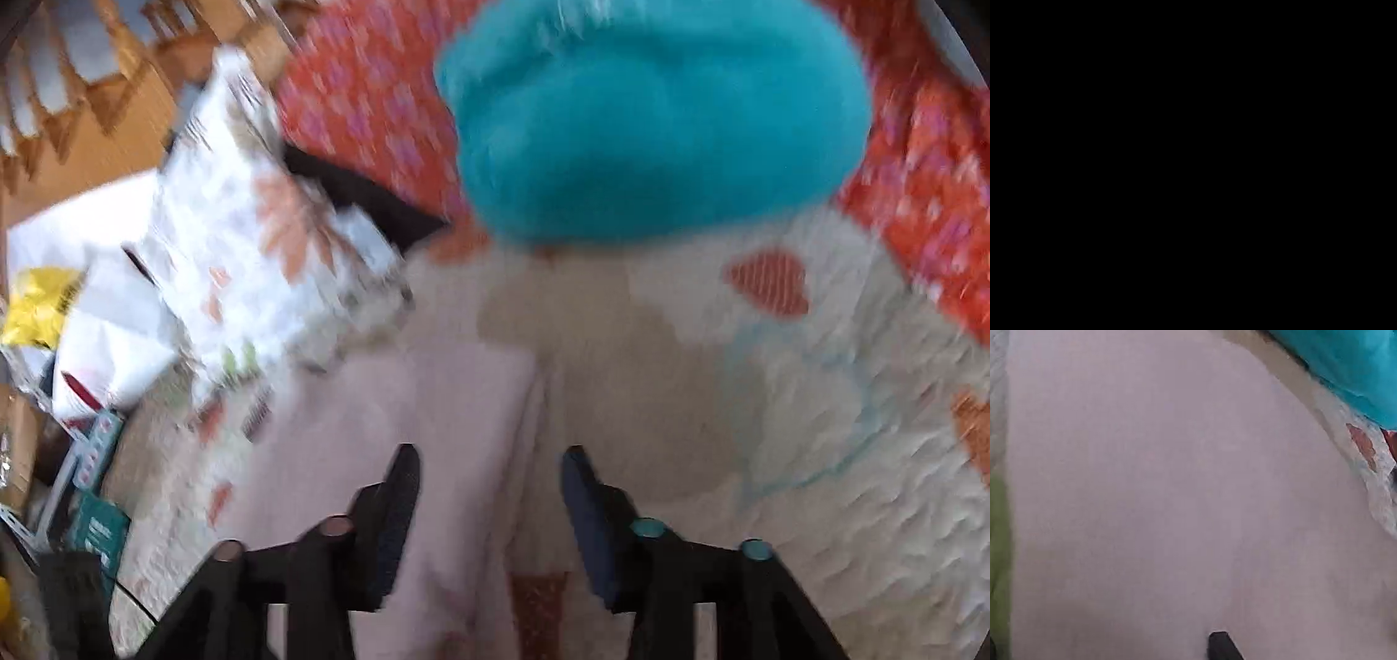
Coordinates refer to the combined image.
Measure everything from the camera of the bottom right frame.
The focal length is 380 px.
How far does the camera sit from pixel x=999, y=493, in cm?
13.1 cm
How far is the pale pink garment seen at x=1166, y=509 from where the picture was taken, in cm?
15.1 cm
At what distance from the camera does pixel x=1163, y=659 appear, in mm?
115 mm
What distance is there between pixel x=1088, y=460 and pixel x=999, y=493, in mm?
37 mm
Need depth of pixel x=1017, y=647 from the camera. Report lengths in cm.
10.2 cm
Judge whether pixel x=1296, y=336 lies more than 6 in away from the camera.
yes
